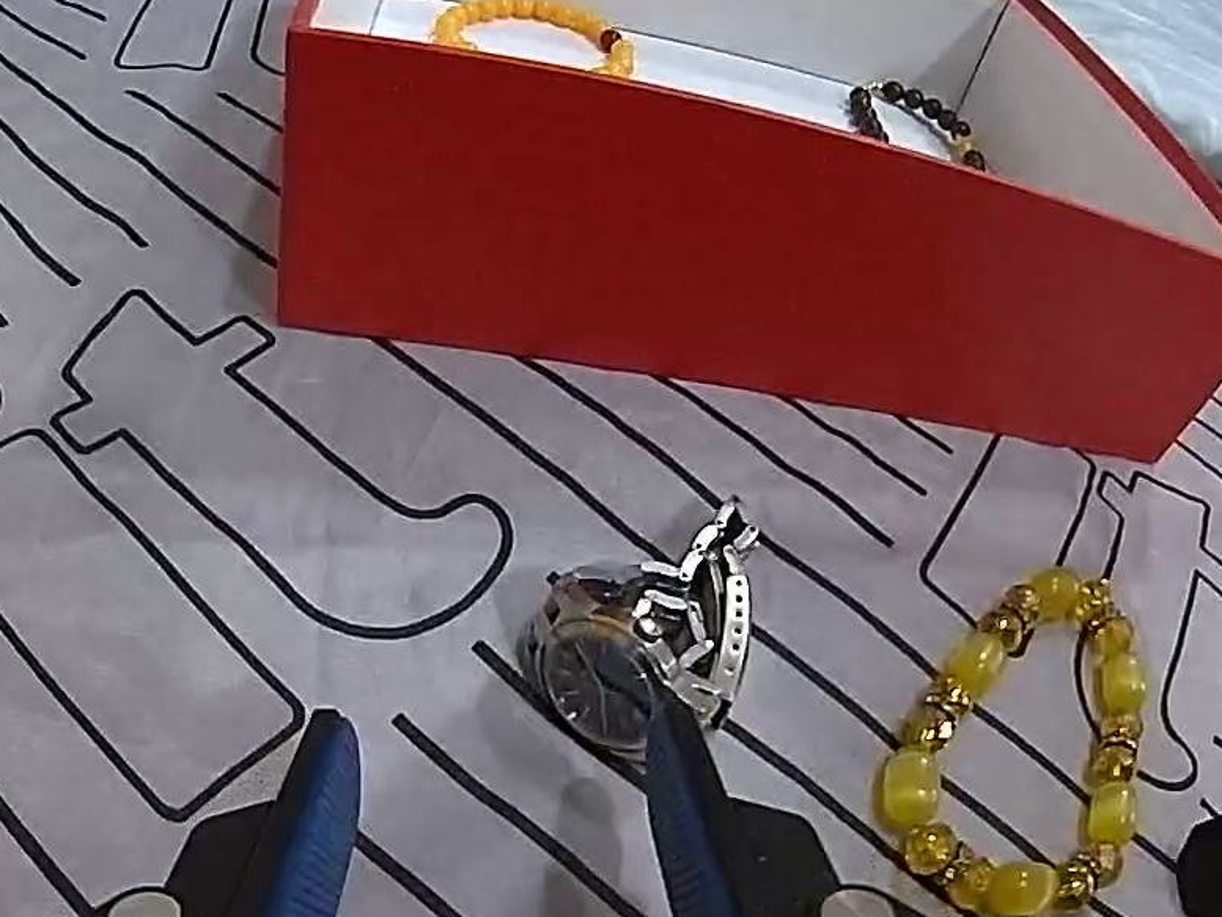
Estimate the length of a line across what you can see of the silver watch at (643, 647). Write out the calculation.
True size ≈ 3.7 cm
Edges: (540, 691), (749, 603)
Apparent size = √((749 - 540)² + (691 - 603)²) = 227 px
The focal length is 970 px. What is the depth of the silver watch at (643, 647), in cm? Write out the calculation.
Distance = focal length × true size / apparent size = 970 × 3.7 / 227 = 15.8 cm
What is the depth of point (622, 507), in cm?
17.7
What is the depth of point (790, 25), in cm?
30.7
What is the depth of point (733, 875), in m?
0.08
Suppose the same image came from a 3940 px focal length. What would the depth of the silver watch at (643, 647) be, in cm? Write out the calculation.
Distance = focal length × true size / apparent size = 3940 × 3.7 / 227 = 64.2 cm
